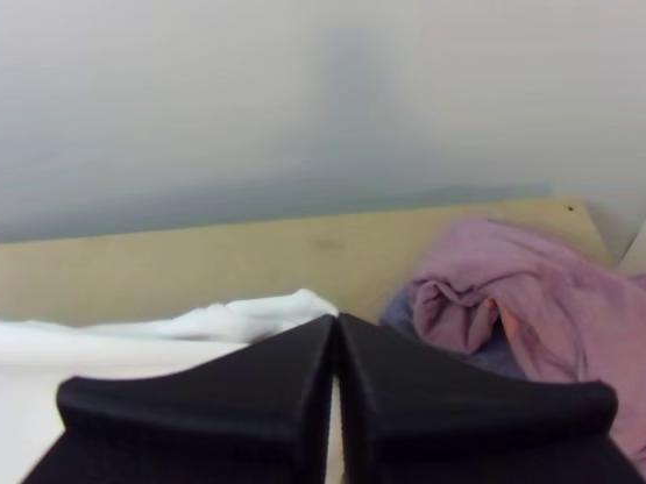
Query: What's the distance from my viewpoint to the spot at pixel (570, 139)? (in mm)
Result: Roughly 443 millimetres from the viewpoint.
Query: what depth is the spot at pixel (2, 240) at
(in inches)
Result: Its depth is about 20.8 inches.
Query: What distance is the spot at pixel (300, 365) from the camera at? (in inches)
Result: Estimated at 2.6 inches.
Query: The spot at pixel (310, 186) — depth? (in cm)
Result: The camera is 48.7 centimetres from the spot at pixel (310, 186).
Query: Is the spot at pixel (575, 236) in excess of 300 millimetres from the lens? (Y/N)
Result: Y
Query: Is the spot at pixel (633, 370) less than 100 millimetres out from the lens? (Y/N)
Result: N
